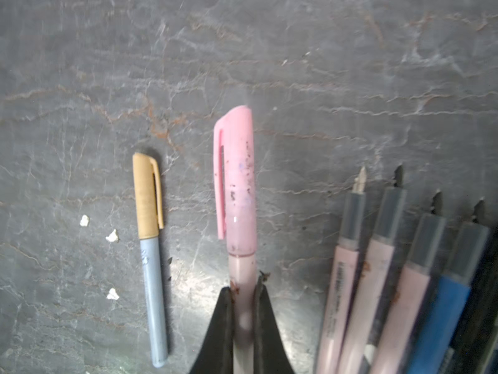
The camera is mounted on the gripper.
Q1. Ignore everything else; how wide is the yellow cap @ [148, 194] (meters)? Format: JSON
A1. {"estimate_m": 0.017}

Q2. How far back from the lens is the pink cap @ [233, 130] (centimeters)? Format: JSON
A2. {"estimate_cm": 8.4}

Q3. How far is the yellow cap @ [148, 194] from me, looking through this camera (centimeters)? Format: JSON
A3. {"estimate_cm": 15.0}

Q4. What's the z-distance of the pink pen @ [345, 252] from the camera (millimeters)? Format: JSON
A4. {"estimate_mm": 123}

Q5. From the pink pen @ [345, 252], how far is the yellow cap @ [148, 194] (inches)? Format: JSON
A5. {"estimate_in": 5.2}

